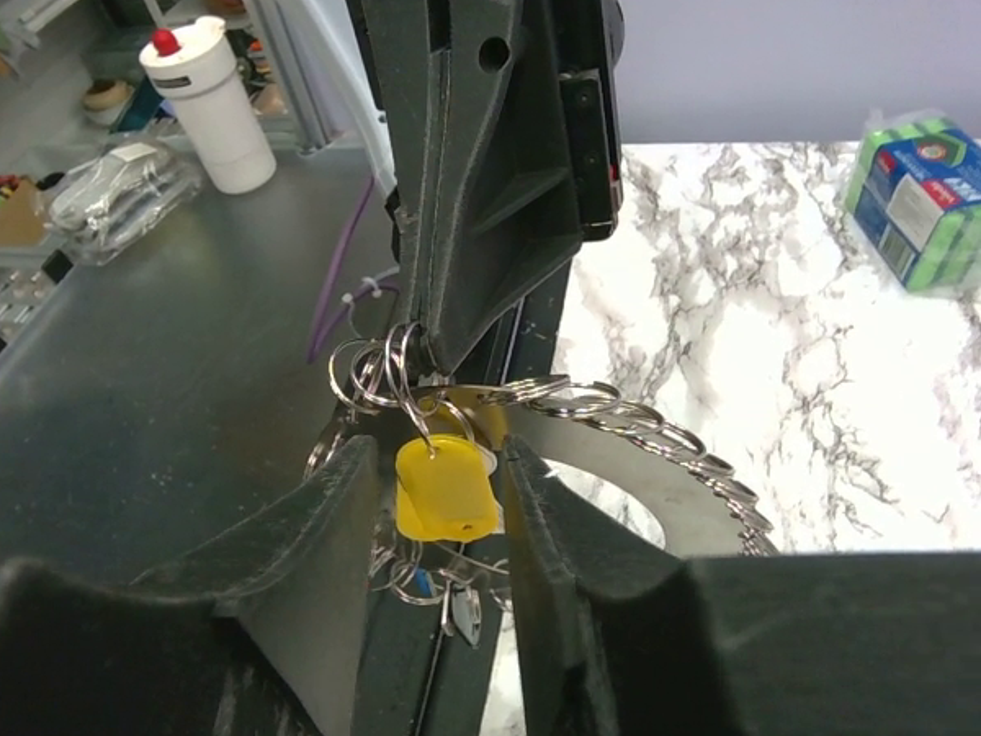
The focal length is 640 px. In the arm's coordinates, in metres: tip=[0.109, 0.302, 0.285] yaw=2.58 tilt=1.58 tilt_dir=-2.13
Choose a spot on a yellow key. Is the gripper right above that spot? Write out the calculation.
Yellow key: at (447, 504)
Going straight down, the gripper lands at: (456, 508)
Gap right in the image: about -0.003 m
Gap up in the image: about 0.003 m
Image right, in the arm's axes = (cos(yaw), sin(yaw)) = (cos(2.58), sin(2.58)) = (-0.846, 0.533)
Image up, in the arm's axes = (-sin(yaw), cos(yaw)) = (-0.533, -0.846)
Move = gap right * image right + gap up * image up = -0.003 * (-0.846, 0.533) + 0.003 * (-0.533, -0.846) = (0.001, -0.004) m
New position = tip + move = (0.109, 0.302) + (0.001, -0.004) = (0.110, 0.298) m
Length of the move = sqrt(0.001^2 + (-0.004)^2) = 0.004 m
Lined up (within 0.02 m)? 0.004 < 0.02, so yes
